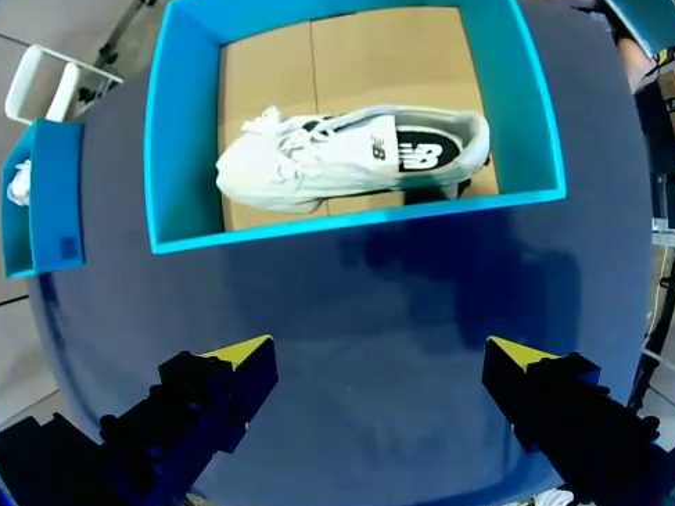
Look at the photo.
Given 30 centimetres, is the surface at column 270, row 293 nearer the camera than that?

No

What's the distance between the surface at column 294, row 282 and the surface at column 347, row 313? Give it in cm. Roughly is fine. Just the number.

8

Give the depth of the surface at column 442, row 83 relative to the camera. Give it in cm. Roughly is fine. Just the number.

30

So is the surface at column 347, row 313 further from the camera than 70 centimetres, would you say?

No

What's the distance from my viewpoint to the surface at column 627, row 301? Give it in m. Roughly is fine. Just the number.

0.29

